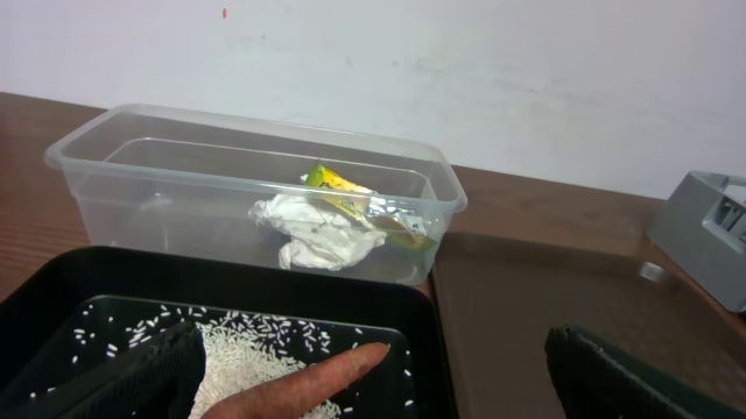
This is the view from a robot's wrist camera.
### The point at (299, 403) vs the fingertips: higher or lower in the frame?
lower

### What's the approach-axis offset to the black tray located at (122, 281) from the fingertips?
15.8 cm

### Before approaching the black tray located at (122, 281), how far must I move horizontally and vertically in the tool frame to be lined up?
left 18.9 cm; down 9.9 cm

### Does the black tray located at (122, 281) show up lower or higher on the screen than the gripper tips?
higher

